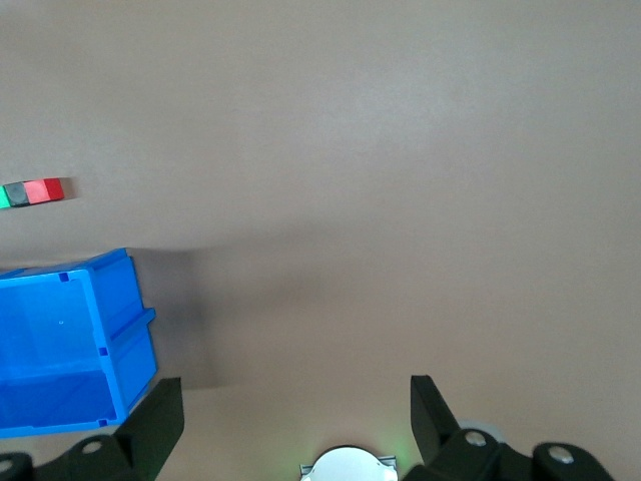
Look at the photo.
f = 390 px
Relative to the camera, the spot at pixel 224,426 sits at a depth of 29.1 inches.
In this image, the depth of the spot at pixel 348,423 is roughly 28.7 inches.
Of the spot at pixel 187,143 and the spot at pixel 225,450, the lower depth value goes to the spot at pixel 187,143.
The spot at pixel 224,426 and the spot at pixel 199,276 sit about 11.9 inches from each other.
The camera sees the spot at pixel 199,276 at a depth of 26.8 inches.
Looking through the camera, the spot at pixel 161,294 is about 27.1 inches away.
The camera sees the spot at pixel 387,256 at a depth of 26.0 inches.
